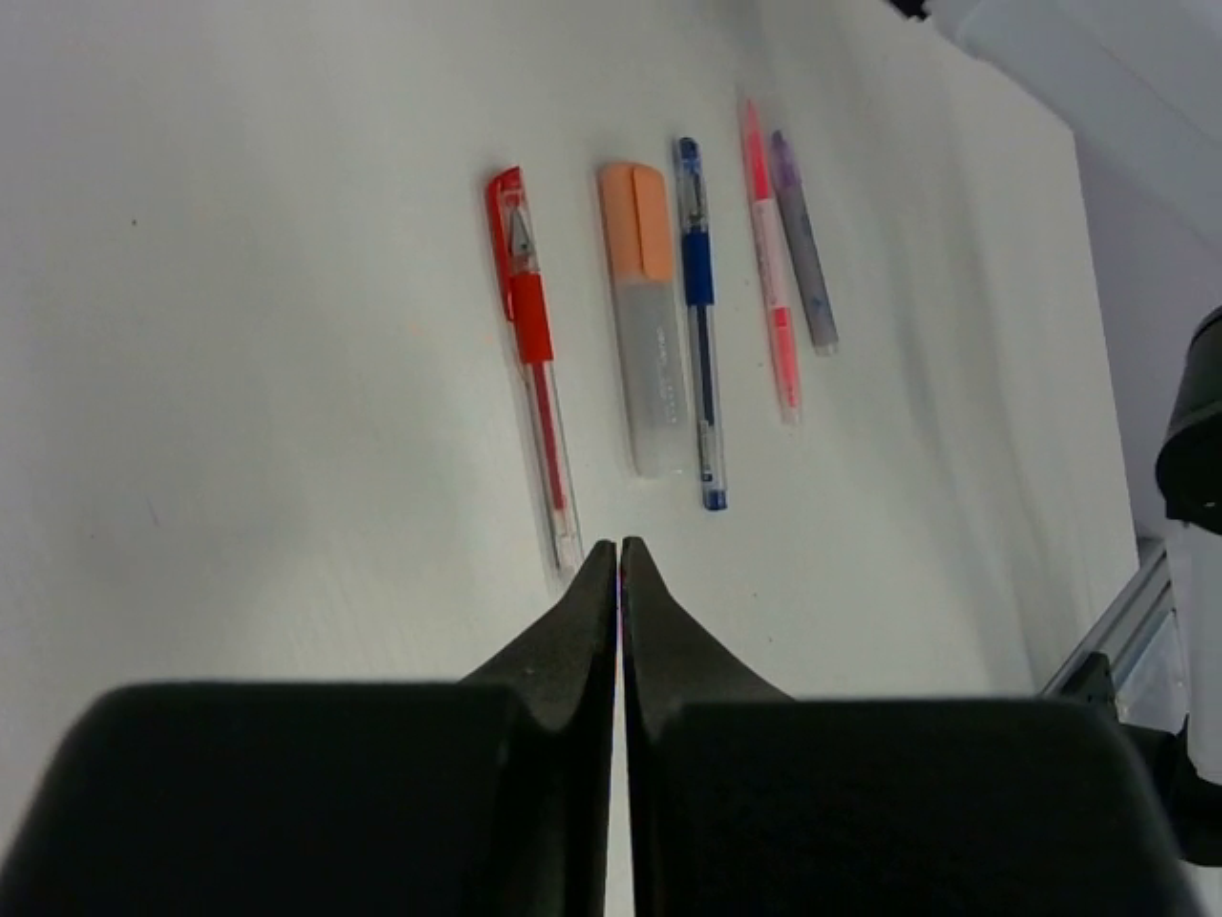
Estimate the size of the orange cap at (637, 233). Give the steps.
True span ~ 4.2 cm
Edges: (630, 163), (642, 277)
Apparent span = sqrt((642 - 630)**2 + (277 - 163)**2) = 115 px
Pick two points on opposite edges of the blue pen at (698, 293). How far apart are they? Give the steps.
True span ~ 15.3 cm
Edges: (688, 138), (714, 509)
Apparent span = sqrt((714 - 688)**2 + (509 - 138)**2) = 372 px
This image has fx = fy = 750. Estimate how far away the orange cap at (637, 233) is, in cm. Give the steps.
Distance = focal length * true span / apparent span = 750 * 4.2 / 115 = 27.4 cm
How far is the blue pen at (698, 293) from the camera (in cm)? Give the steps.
Distance = focal length * true span / apparent span = 750 * 15.3 / 372 = 30.8 cm
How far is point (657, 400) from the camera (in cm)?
28.5
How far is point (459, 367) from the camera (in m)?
0.242
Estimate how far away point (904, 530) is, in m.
0.409
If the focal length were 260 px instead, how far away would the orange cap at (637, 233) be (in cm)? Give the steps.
Distance = focal length * true span / apparent span = 260 * 4.2 / 115 = 9.5 cm
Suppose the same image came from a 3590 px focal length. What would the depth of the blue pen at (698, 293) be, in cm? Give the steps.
Distance = focal length * true span / apparent span = 3590 * 15.3 / 372 = 147.7 cm
